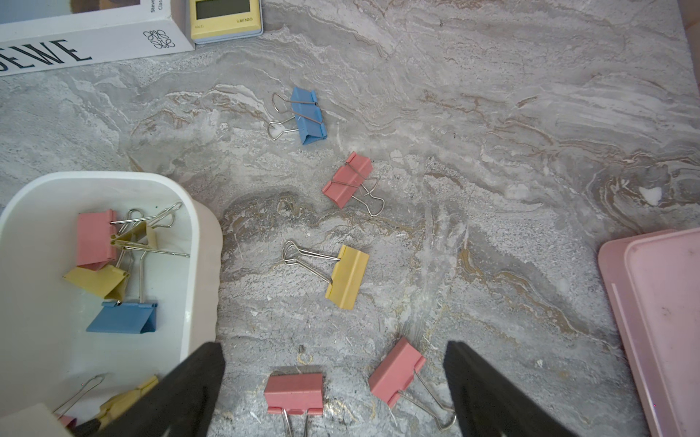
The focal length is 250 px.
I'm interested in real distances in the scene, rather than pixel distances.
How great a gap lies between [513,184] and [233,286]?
30.0 centimetres

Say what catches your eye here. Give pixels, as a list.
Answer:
- pink lid (662, 321)

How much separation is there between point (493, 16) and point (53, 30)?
466 millimetres

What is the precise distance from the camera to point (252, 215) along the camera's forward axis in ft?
0.829

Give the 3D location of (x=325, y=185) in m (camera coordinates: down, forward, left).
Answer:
(-0.029, 0.255, 0.011)

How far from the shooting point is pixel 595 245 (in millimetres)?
241

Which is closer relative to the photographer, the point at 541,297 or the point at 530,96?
the point at 541,297

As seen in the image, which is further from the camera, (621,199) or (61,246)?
(621,199)

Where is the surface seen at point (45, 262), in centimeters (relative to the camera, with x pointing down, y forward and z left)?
(3.9, 21.4, 25.4)

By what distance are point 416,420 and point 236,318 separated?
0.625 ft

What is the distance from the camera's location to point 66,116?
0.900 ft

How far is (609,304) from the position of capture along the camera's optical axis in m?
0.233

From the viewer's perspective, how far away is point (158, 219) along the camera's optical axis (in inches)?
9.76

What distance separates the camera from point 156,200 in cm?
24.6

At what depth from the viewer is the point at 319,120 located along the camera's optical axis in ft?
0.836

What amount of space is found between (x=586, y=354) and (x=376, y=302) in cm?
20.0

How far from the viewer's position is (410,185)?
253 mm
